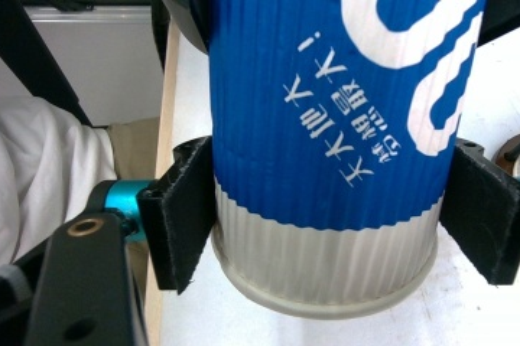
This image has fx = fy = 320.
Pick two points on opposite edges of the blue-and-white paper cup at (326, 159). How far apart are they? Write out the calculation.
Physical size ≈ 6.4 cm
Opposite edges: (214, 159), (449, 159)
Size in the image = 449 - 214 = 235 px
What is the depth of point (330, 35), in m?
0.062
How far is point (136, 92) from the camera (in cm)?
108.0
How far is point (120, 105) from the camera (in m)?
1.054
